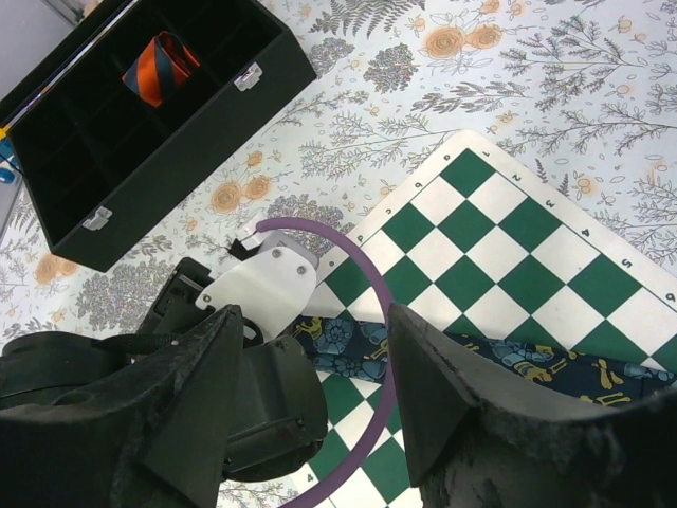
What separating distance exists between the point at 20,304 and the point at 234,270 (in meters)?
0.47

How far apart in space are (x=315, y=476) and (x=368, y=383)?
0.09m

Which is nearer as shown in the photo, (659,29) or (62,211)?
(659,29)

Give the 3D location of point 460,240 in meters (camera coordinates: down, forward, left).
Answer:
(-0.012, 0.411, -0.107)

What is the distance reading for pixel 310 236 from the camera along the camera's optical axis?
0.47m

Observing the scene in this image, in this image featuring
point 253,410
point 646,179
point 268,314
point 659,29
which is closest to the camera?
point 253,410

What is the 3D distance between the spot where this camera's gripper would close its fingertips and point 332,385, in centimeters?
27.6

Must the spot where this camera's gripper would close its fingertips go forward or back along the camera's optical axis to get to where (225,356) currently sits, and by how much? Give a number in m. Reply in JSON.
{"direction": "back", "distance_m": 0.026}

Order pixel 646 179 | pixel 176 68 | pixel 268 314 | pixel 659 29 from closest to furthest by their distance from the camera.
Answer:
pixel 268 314
pixel 646 179
pixel 659 29
pixel 176 68

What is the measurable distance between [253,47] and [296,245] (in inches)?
12.63

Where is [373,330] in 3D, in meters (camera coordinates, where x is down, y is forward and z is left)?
(0.066, 0.398, -0.030)

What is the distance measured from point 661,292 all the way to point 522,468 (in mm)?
364

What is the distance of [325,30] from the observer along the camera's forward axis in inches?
21.70

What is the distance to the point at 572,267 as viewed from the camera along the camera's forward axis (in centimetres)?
37.3

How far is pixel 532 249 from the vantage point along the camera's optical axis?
0.39 m

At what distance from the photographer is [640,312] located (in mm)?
347

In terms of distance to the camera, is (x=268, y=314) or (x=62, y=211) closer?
(x=268, y=314)

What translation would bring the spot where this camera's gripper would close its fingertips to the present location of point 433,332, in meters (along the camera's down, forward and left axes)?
(0.000, -0.032, -0.032)

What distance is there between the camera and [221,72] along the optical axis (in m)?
0.53

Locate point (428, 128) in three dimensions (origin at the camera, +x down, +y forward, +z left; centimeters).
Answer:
(-12.4, 45.9, -8.9)

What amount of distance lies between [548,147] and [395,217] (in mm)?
147

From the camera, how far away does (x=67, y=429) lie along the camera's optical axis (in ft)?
0.15

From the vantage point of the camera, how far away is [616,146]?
393 millimetres

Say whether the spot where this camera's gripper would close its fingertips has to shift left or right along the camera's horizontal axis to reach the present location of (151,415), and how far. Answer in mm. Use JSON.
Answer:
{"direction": "left", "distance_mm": 21}

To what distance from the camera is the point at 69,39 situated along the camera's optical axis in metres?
0.57

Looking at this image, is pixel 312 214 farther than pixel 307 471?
Yes

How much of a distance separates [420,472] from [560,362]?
0.920 feet
